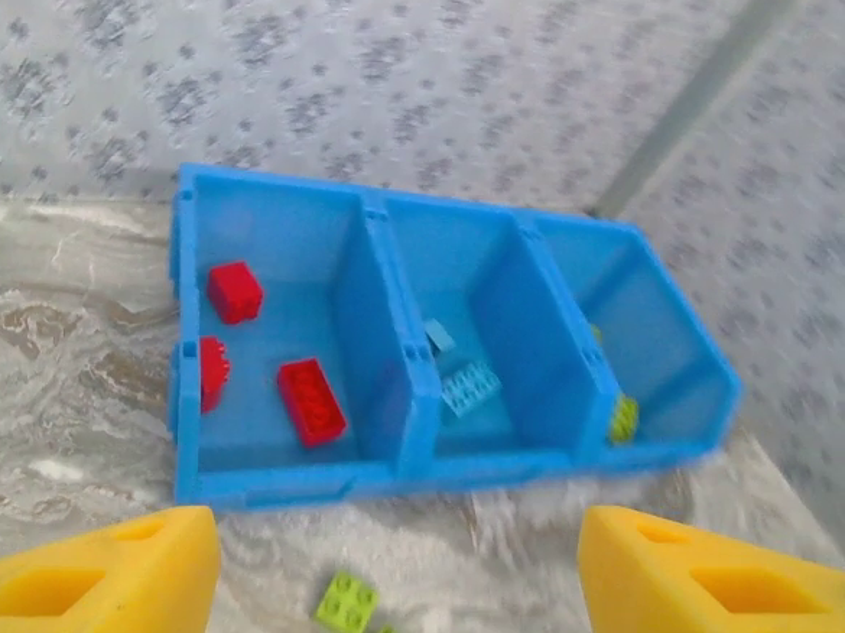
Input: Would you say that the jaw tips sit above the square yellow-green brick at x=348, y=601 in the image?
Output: Yes.
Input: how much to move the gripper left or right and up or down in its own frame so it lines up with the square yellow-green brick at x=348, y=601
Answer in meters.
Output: The in-plane displacement from the gripper axis to the square yellow-green brick at x=348, y=601 amounts to 0.030 m to the left and 0.243 m down.
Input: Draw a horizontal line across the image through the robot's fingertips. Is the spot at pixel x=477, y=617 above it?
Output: No.
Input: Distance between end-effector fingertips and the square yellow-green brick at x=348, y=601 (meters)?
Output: About 0.303 m from the square yellow-green brick at x=348, y=601.
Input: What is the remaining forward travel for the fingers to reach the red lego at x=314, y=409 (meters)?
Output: 0.293 m more.
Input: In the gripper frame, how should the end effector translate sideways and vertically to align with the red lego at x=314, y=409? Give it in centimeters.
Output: Aligning the claw with the red lego at x=314, y=409 in the end effector's frame takes 6.2 cm to the left and 17.3 cm down.
